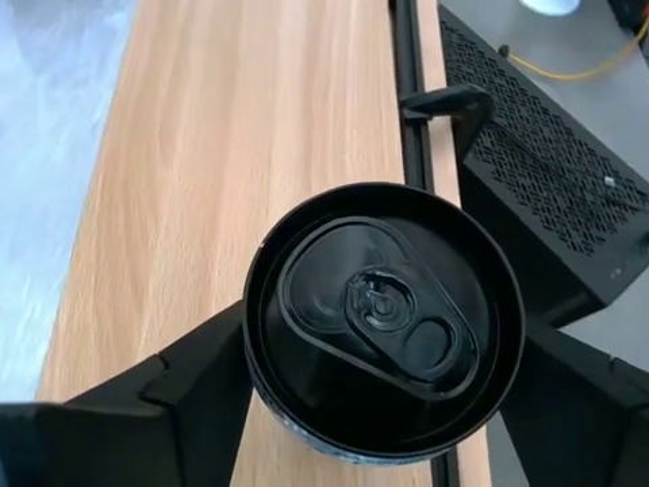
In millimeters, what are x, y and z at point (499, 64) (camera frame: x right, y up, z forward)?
(321, 328, 796)

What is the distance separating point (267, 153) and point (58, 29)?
250 mm

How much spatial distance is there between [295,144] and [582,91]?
1.694 m

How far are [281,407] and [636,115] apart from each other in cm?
193.8

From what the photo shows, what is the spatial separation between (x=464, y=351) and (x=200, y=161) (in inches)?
9.34

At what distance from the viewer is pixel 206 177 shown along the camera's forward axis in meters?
0.274

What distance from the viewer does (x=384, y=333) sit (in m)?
0.077

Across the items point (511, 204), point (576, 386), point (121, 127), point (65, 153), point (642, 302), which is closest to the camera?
point (576, 386)

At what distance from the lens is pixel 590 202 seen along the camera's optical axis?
26.74 inches

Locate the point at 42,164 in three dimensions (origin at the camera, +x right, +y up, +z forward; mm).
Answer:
(-208, 58, 322)

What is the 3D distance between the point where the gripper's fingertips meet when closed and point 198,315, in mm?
153

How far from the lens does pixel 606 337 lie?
117.8 centimetres

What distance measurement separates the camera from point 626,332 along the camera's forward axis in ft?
3.911

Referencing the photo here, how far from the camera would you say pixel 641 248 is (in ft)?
2.143

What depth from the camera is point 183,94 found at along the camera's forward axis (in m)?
0.300

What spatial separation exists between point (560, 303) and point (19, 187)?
70.7cm

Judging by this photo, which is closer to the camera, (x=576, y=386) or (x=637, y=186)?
(x=576, y=386)

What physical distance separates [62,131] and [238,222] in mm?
181

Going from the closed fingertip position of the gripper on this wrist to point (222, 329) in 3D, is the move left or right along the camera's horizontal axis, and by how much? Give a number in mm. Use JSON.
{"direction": "left", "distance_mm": 32}

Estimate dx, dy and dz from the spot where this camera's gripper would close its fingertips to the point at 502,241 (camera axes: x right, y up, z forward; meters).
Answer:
(0.278, 0.022, 0.601)

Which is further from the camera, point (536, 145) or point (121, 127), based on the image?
point (536, 145)

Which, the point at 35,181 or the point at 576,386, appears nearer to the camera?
the point at 576,386

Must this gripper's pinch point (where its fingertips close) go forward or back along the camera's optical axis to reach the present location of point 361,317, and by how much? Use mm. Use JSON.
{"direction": "back", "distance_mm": 31}

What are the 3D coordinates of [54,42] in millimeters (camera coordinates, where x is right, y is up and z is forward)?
(-230, 171, 373)

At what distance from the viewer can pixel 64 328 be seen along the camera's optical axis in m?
0.228

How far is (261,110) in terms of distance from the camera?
30.1cm

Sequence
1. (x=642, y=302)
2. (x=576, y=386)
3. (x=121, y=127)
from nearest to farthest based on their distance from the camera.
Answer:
(x=576, y=386) → (x=121, y=127) → (x=642, y=302)
